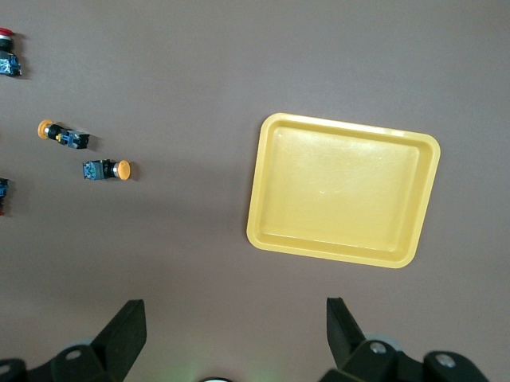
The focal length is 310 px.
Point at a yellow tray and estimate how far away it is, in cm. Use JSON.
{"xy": [340, 192], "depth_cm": 61.0}
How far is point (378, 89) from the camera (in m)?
0.570
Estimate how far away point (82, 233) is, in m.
0.645
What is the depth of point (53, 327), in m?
0.689
